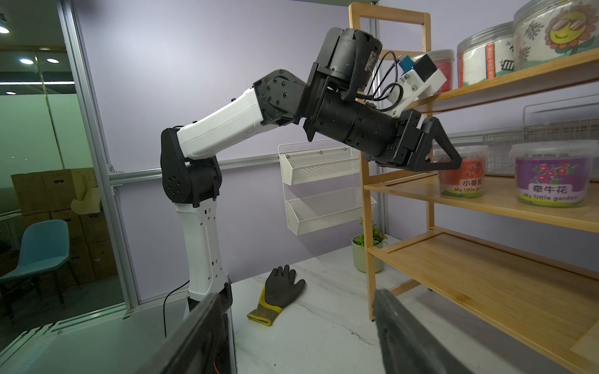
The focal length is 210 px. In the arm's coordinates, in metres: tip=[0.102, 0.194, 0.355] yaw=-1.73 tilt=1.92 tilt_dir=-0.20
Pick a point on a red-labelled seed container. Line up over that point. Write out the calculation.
Red-labelled seed container: at (466, 178)
Spot straight below the gripper: below the picture
Gap right in the picture ≈ 0.255 m
Gap up in the picture ≈ 0.224 m
Picture right, in the arm's axes = (cos(yaw), sin(yaw)) = (cos(-1.73), sin(-1.73)) = (-0.159, -0.987)
Picture up, in the arm's axes = (-sin(yaw), cos(yaw)) = (0.987, -0.159)
Move = gap right · picture right + gap up · picture up = 0.255 · (-0.159, -0.987) + 0.224 · (0.987, -0.159) = (0.181, -0.287) m
Target = tip + move = (0.102, 0.194) + (0.181, -0.287) = (0.283, -0.093) m
Length of the move = √(0.181² + (-0.287)²) = 0.339 m
Lined up before moving (within 0.02 m)? 0.339 ≥ 0.02, so no
